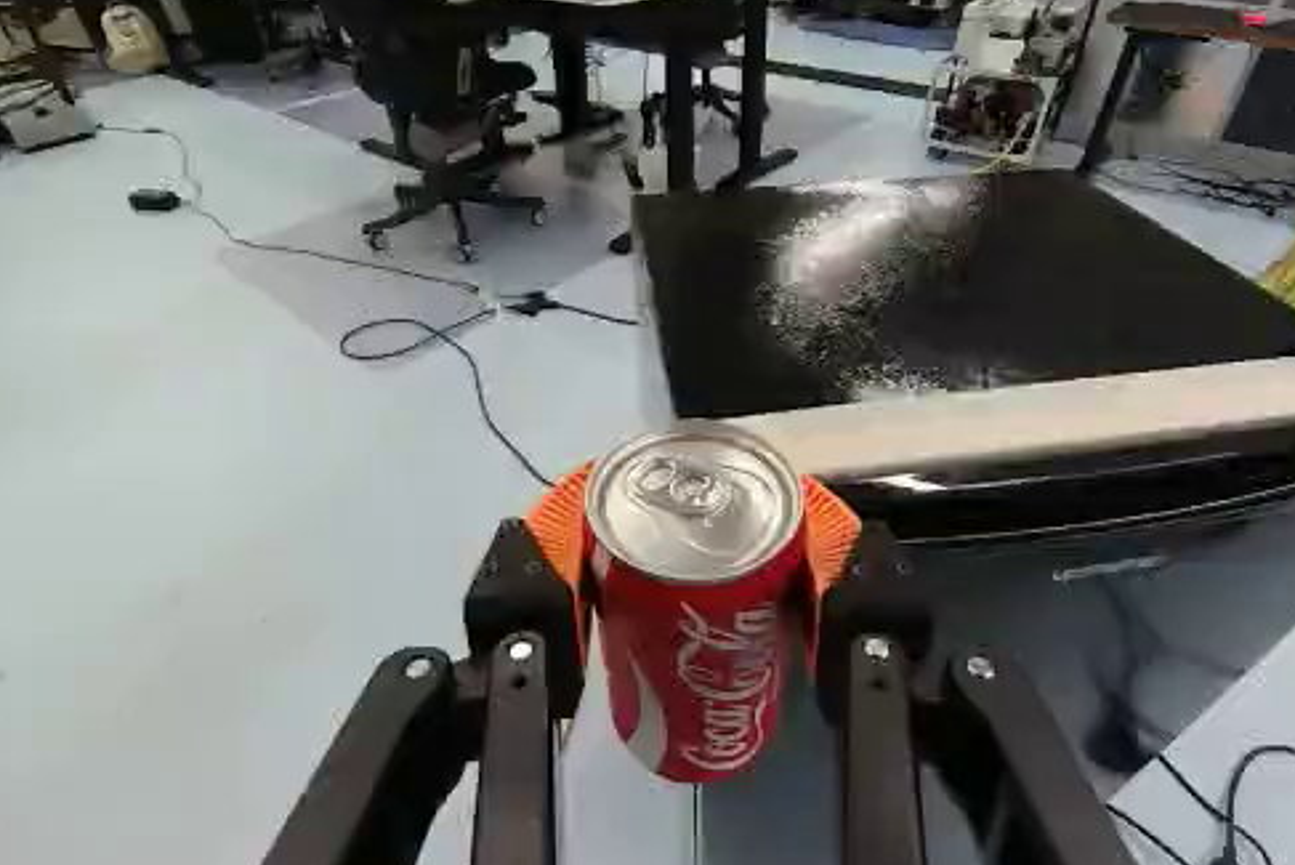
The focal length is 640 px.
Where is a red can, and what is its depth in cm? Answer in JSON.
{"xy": [698, 512], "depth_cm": 16.1}
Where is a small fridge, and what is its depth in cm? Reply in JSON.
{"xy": [1128, 461], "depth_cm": 35.3}
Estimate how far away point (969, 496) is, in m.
0.338
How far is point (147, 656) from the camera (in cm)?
104.3
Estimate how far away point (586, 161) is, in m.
2.930
